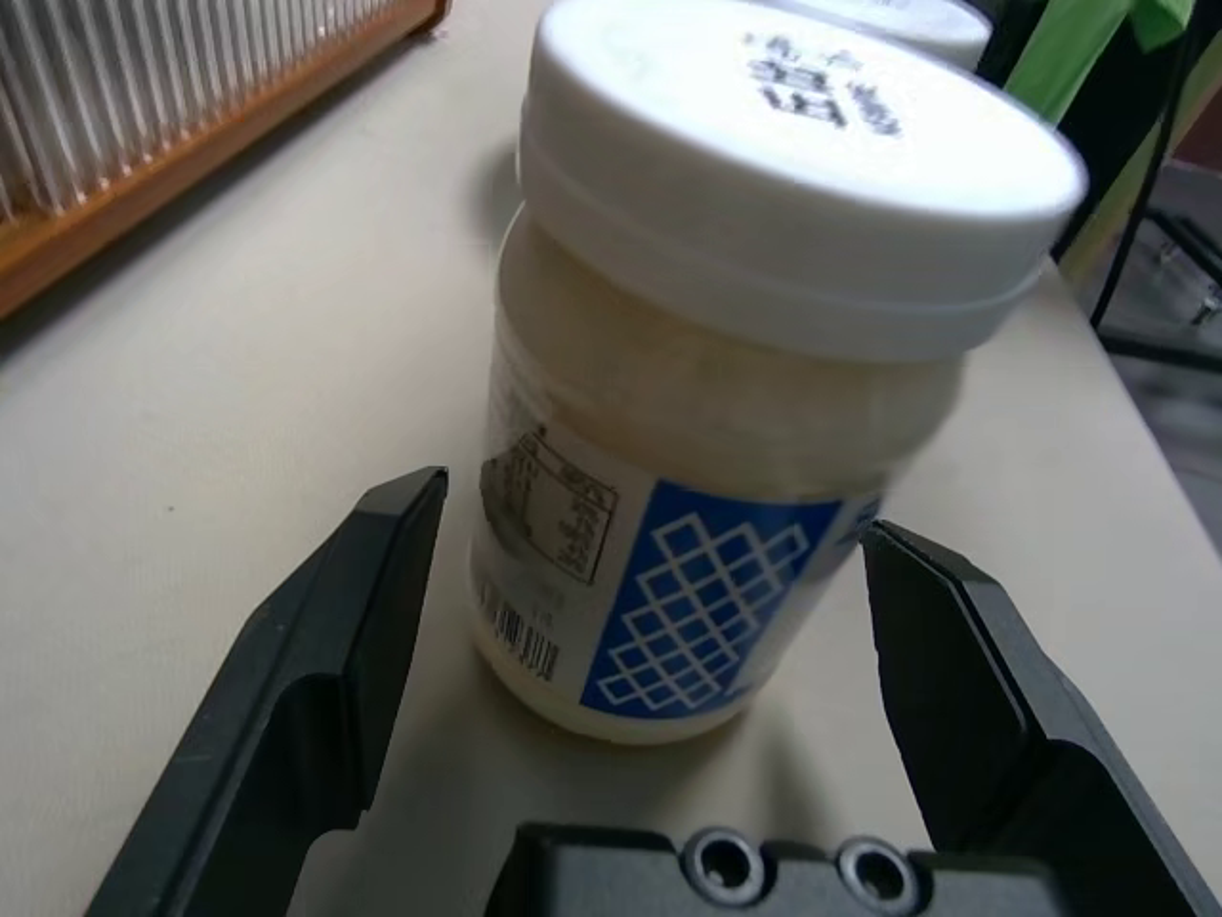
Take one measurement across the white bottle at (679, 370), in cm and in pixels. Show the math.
Real span ~ 5.3 cm
Opposite edges: (498, 337), (941, 420)
Apparent span = sqrt((941 - 498)**2 + (420 - 337)**2) = 451 px
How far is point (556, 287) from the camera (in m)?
0.078
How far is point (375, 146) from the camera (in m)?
0.257
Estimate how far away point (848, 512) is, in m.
0.090
